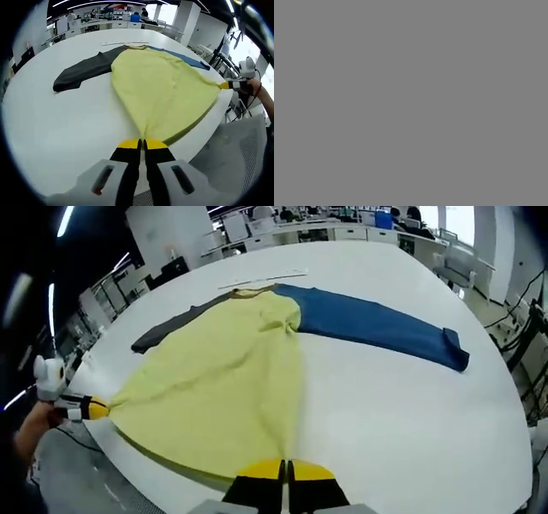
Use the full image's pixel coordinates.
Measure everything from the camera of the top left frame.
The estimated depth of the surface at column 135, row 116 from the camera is 0.171 meters.
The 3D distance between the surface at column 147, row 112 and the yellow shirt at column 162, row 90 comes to 0.081 meters.
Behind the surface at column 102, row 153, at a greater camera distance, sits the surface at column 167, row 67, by 0.171 meters.
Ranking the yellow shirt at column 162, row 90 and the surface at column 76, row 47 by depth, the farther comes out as the surface at column 76, row 47.
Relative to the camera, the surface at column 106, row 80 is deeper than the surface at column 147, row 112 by 0.058 meters.
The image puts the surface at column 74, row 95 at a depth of 0.187 meters.
